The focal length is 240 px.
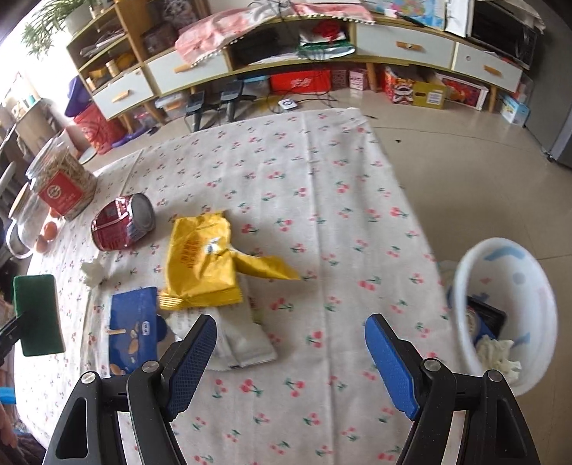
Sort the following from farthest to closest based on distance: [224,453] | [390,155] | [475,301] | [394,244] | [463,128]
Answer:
1. [463,128]
2. [390,155]
3. [475,301]
4. [394,244]
5. [224,453]

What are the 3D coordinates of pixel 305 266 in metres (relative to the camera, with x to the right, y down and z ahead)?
(0.018, 0.030, 0.210)

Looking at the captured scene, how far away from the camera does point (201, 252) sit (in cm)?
21.0

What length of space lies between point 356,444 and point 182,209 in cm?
30.3

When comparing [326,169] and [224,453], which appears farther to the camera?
[326,169]

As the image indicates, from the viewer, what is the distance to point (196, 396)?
16.1cm

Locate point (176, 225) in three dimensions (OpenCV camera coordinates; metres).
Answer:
(-0.117, -0.009, 0.237)

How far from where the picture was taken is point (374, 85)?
94.2 cm

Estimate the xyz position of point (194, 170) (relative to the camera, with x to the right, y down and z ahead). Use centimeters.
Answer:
(-12.8, -8.8, 31.1)

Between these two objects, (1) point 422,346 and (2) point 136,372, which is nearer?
(2) point 136,372

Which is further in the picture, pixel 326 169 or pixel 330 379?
pixel 326 169

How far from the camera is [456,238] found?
0.528 m

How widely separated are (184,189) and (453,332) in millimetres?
345

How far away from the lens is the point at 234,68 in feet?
2.855

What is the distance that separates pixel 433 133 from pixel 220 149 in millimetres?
856

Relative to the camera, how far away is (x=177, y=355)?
7.4 centimetres

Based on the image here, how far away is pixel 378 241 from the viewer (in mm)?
216

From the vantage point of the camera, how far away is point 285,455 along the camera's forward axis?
12.5 cm

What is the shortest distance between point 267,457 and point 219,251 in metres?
0.181

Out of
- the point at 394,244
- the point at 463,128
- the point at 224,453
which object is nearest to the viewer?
the point at 224,453

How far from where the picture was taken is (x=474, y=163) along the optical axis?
2.186ft

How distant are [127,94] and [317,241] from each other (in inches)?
49.68

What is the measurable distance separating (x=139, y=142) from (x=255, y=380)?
136.1cm
